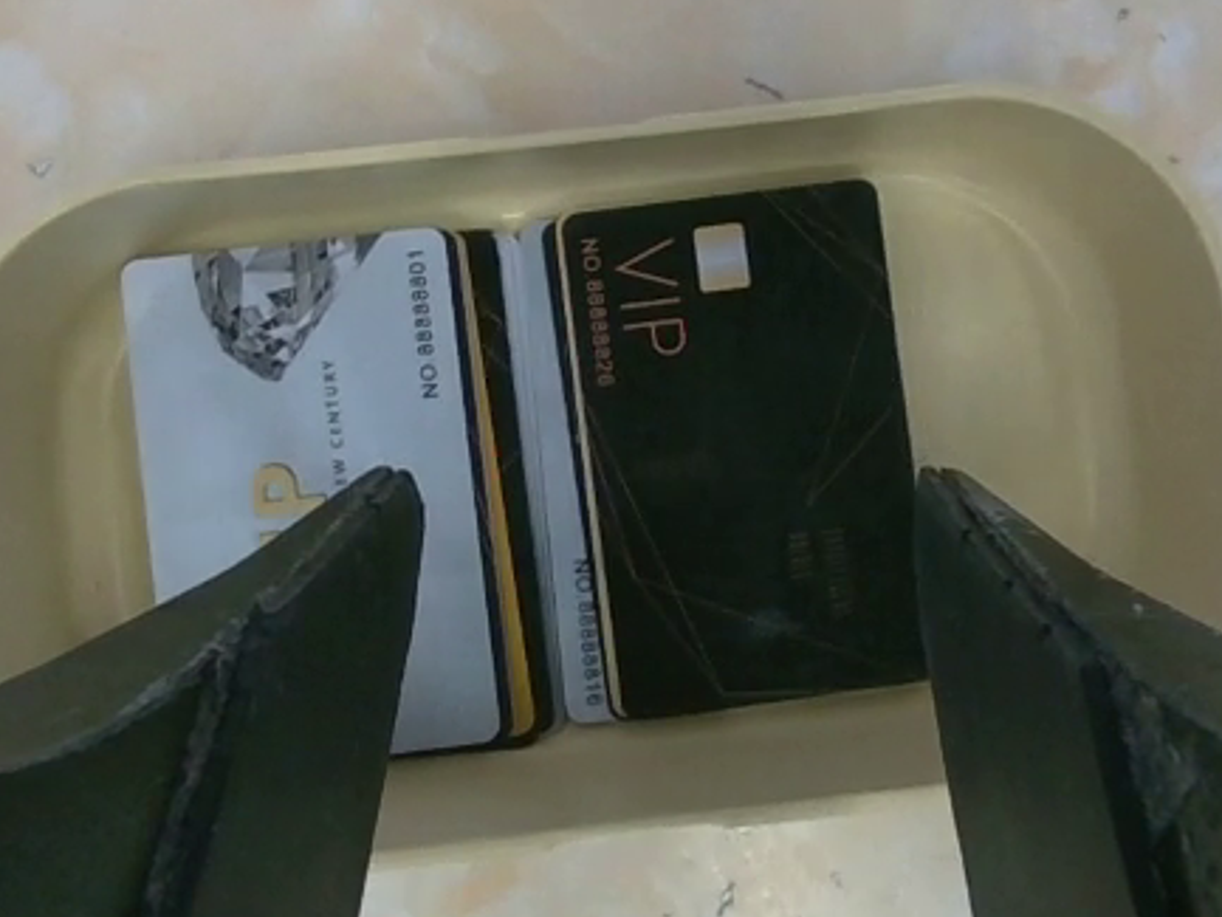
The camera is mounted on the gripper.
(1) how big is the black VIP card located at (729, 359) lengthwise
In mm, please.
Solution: Around 84 mm
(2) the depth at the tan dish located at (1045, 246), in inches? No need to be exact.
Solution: Around 9 in
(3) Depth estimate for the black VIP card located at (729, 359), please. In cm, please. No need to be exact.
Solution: Around 20 cm
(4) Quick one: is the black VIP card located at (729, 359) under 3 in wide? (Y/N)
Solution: Y
